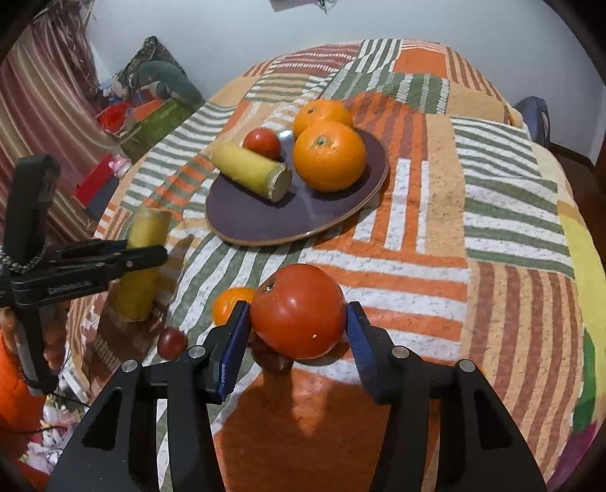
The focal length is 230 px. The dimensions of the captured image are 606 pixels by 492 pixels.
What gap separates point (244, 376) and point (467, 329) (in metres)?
0.139

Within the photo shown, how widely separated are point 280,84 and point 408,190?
1.300 ft

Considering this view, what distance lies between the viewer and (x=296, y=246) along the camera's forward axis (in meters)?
0.180

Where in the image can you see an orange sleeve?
(15,386)

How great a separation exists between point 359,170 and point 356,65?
1.249 feet

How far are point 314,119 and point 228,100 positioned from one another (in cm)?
34.1

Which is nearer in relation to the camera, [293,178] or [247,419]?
[247,419]

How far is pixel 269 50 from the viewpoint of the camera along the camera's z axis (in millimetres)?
955

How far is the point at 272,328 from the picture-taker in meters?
0.100

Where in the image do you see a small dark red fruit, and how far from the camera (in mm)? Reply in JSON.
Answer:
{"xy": [172, 343], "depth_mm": 144}

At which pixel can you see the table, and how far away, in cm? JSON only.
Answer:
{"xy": [436, 212], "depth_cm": 16.3}

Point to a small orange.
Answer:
(231, 303)

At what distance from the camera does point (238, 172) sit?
0.223 meters

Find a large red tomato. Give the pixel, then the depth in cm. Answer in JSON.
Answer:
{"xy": [297, 310], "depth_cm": 9.8}

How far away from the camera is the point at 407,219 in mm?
167

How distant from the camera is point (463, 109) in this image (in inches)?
10.26

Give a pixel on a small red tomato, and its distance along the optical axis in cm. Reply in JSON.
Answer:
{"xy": [262, 143], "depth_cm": 24.0}

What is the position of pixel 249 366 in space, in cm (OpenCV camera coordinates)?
(-2.9, 7.2, 13.1)

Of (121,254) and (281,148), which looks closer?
(121,254)

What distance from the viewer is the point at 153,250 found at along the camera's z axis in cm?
16.6

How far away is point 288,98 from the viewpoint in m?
0.393

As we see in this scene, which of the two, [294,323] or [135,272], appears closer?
[294,323]

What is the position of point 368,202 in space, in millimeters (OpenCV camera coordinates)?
(54, -36, 168)
